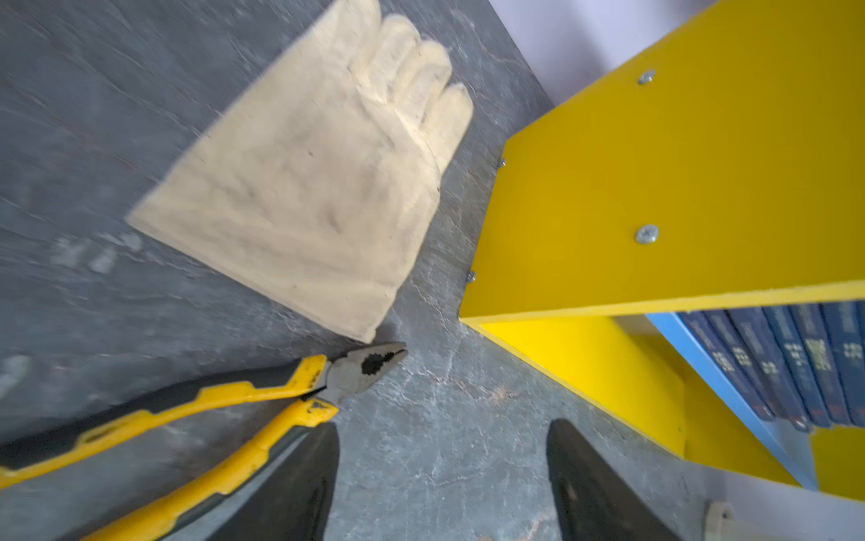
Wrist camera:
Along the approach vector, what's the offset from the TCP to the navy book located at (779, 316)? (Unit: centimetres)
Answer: 5.2 cm
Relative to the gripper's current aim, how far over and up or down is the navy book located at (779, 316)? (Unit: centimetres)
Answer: right: 15.9 cm, up: 0.6 cm
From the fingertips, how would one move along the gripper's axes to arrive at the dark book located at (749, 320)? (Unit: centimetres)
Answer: right: 13.9 cm, up: 0.8 cm, forward: 4.7 cm
